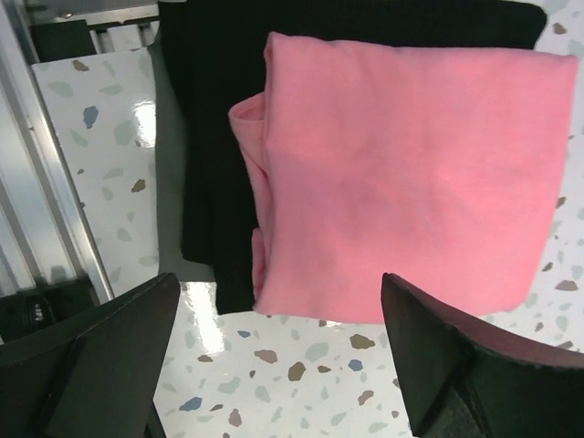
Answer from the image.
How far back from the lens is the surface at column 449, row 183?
23.2 centimetres
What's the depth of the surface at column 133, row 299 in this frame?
10.8 centimetres
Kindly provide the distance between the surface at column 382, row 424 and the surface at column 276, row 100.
33.8 centimetres
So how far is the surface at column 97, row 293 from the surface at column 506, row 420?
28.7 centimetres
